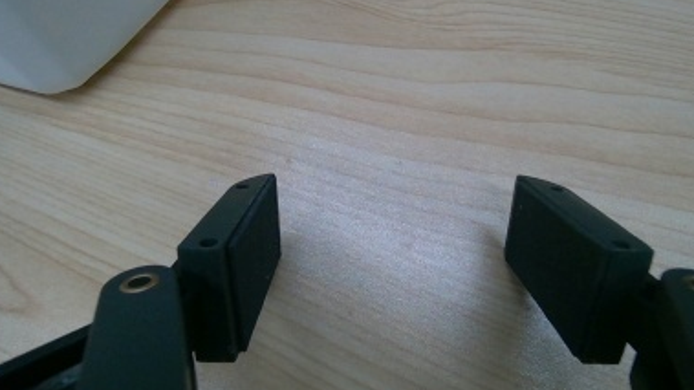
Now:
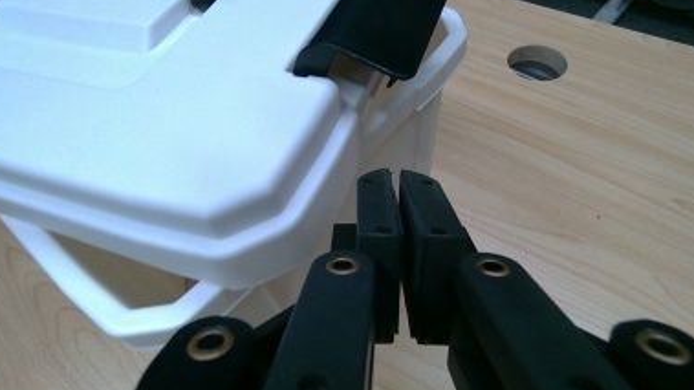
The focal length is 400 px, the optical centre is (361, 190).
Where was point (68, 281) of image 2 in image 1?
out of view
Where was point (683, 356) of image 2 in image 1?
on the gripper
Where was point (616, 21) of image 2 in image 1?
out of view
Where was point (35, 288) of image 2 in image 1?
out of view
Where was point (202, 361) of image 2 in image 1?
on the gripper
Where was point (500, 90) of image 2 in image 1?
out of view
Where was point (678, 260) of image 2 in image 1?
out of view
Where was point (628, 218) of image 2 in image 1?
out of view
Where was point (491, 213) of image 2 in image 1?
out of view
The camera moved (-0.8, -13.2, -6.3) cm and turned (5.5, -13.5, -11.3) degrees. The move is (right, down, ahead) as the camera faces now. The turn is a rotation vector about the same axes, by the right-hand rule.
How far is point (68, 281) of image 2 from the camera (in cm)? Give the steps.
In image 1: out of view, so can't triangulate
Depth ≈ 11.5 cm
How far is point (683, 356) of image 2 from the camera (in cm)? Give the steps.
In image 1: it moves with the camera, so can't triangulate
Depth ≈ 5.5 cm
